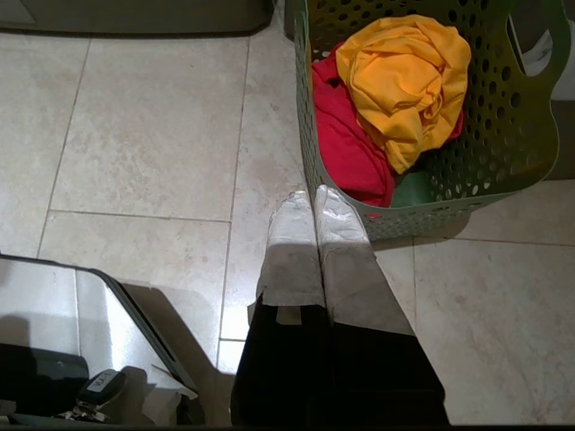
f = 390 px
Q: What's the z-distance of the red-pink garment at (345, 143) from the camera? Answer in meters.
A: Approximately 0.625 m.
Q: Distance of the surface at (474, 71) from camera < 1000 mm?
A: Yes.
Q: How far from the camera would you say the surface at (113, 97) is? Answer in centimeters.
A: Approximately 78.4 cm.
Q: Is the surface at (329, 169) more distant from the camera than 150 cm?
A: No.
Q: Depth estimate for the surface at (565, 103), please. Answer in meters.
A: Approximately 0.478 m.
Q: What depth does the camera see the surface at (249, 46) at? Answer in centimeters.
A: Approximately 83.5 cm.
